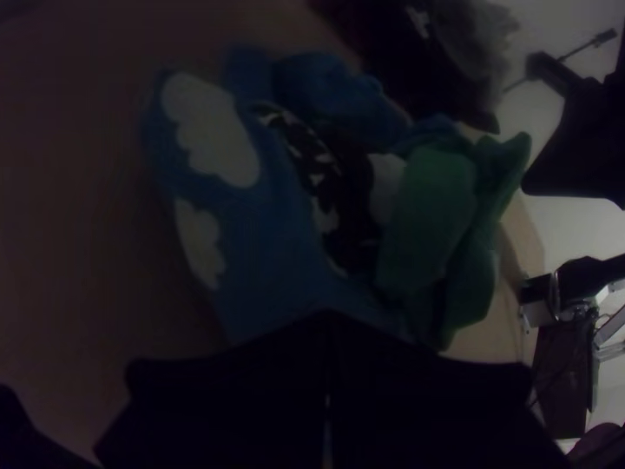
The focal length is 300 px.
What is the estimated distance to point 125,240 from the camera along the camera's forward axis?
0.456 feet

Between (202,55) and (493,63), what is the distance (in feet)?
1.114

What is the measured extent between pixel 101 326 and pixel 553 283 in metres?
0.544

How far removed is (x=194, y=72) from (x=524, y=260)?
22.27 inches

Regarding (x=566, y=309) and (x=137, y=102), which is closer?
(x=137, y=102)

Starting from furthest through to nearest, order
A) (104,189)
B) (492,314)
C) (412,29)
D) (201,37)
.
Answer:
(492,314), (412,29), (201,37), (104,189)

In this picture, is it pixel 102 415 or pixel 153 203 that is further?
pixel 153 203

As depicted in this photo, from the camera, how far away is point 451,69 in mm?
285

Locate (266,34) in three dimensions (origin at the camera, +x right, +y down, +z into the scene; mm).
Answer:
(-48, -199, 247)

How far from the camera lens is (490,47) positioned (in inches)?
9.75

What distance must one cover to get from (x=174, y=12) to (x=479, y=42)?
32.1cm

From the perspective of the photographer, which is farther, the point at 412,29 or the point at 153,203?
the point at 412,29

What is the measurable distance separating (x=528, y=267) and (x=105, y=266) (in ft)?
1.976

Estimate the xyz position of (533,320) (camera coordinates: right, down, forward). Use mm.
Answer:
(358, 140, 376)

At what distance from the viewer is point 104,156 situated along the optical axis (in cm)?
14.2

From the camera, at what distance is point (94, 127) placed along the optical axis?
0.141m

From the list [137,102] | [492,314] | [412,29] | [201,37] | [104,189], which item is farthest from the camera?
[492,314]

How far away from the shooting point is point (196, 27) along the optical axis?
204 mm

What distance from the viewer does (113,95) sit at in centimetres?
15.2

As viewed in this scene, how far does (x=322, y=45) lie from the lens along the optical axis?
0.950 feet

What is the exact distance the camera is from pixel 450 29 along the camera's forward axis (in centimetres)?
26.2

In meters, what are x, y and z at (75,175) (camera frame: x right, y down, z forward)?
(-0.136, -0.034, 0.129)
